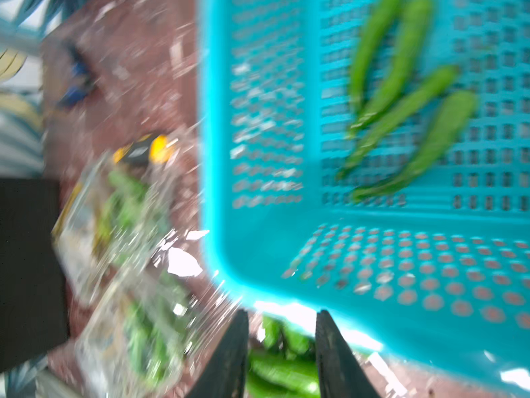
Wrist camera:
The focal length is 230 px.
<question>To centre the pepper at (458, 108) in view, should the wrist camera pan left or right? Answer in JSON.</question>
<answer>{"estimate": "right"}</answer>
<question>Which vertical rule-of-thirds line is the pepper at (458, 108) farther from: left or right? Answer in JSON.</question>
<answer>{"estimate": "left"}</answer>
